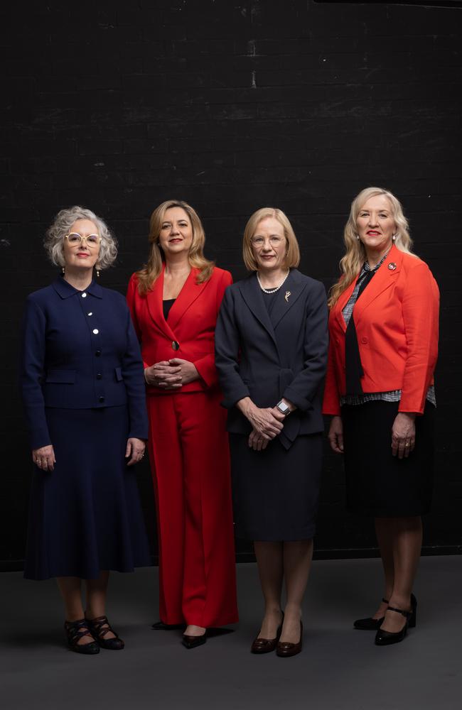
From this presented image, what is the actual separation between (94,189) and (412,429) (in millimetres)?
2401

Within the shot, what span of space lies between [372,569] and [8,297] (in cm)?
249

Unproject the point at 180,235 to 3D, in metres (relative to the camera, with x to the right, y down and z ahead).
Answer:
(-0.21, -0.51, 3.75)

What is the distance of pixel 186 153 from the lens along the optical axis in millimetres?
4938

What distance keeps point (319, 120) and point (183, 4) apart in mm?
980

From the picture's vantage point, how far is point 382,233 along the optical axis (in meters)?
3.59

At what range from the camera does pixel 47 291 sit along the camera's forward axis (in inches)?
140

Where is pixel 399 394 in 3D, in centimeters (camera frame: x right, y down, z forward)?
(66, 15, 349)

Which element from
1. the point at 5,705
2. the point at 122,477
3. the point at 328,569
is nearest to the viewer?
the point at 5,705

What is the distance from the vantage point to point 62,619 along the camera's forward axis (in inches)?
161

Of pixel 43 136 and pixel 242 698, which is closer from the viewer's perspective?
pixel 242 698

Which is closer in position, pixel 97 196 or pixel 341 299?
pixel 341 299

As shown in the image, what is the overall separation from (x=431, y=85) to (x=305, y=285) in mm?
2065

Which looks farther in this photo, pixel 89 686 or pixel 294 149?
pixel 294 149

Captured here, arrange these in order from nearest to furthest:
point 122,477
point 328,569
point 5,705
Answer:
point 5,705
point 122,477
point 328,569

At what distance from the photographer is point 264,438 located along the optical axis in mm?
3414

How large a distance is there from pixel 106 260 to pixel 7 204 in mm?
1459

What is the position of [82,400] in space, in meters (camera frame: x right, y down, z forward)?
(-0.59, 0.18, 3.50)

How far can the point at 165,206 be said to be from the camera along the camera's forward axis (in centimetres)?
378

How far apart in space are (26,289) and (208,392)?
1.68 m

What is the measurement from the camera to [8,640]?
12.3ft

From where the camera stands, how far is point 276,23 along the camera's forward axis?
4.90 meters

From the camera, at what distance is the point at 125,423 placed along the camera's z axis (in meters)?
3.61
